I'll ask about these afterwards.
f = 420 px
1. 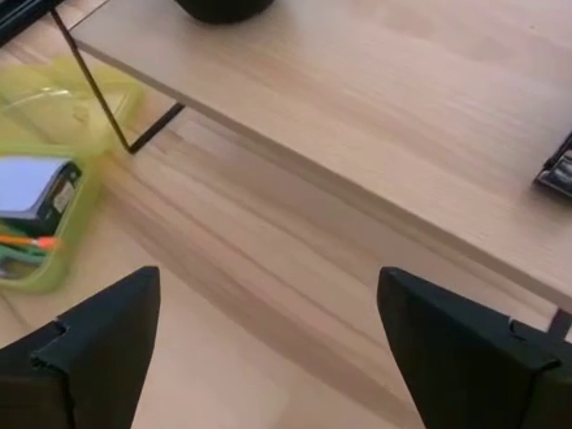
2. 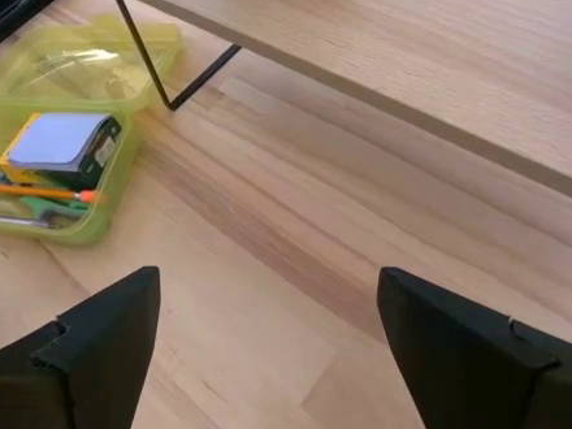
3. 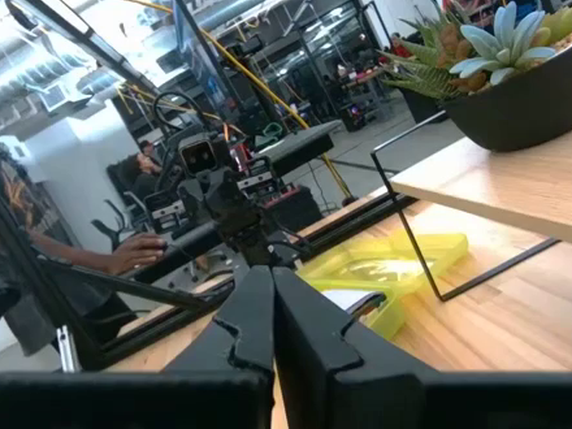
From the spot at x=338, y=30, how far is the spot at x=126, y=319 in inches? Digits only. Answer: 210.5
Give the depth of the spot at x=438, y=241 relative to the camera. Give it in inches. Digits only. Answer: 22.8
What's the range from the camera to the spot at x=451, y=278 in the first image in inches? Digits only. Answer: 14.0
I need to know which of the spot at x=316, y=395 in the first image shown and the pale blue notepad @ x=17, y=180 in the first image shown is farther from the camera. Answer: pale blue notepad @ x=17, y=180 in the first image shown
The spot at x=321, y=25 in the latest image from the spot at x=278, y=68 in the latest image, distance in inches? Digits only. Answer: 30.3
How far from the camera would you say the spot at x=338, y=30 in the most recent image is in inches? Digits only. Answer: 215.1
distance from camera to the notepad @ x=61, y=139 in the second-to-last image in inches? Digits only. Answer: 14.4
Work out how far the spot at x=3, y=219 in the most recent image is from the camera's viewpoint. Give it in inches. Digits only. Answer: 25.5
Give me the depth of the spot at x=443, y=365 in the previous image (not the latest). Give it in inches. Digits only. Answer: 3.3
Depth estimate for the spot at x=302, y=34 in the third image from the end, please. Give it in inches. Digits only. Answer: 11.4
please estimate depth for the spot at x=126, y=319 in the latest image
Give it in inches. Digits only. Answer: 34.7
